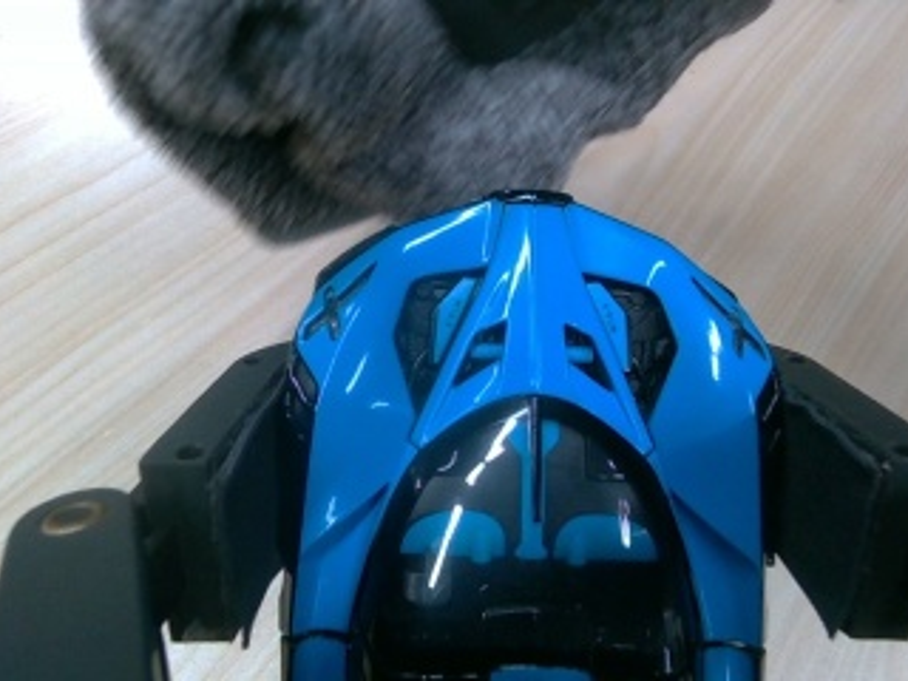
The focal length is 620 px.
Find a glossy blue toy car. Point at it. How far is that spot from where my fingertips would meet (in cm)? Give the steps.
Where the fingertips would meet: at (510, 381), depth ≈ 11.4 cm
Glossy blue toy car: at (534, 387), depth ≈ 7.1 cm
Ahead = object depth - fingertip depth = 7.1 - 11.4 = -4.3 cm
Right of the fingertips ≈ -0.1 cm
Down from the fingertips ≈ -0.2 cm
Straight-line distance = √(ahead² + right² + down²) = √((-4.3)² + (-0.1)² + (-0.2)²) = 4.3 cm
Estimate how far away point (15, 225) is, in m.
0.20
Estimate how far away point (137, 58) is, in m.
0.10
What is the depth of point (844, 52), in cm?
29.3
